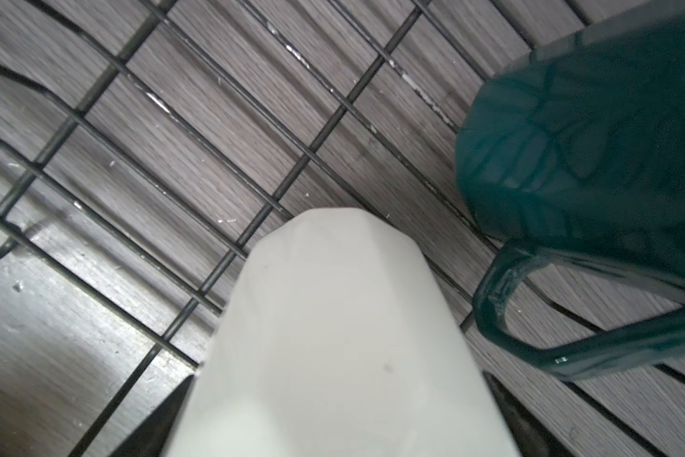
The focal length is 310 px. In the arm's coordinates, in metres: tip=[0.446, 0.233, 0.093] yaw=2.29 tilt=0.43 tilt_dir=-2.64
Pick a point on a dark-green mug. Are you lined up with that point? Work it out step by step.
Dark-green mug: at (631, 151)
Going straight down, the gripper lands at: (321, 303)
Offset right in the image ≈ 0.065 m
Offset up in the image ≈ 0.064 m
Image right, in the arm's axes = (cos(yaw), sin(yaw)) = (cos(2.29), sin(2.29)) = (-0.659, 0.752)
Image up, in the arm's axes = (-sin(yaw), cos(yaw)) = (-0.752, -0.659)
Move = offset right × image right + offset up × image up = 0.065 × (-0.659, 0.752) + 0.064 × (-0.752, -0.659) = (-0.091, 0.007) m
Target = tip + move = (0.446, 0.233) + (-0.091, 0.007) = (0.355, 0.240) m
Length of the move = √((-0.091)² + 0.007²) = 0.091 m
Lined up (within 0.02 m)? 0.091 ≥ 0.02, so no
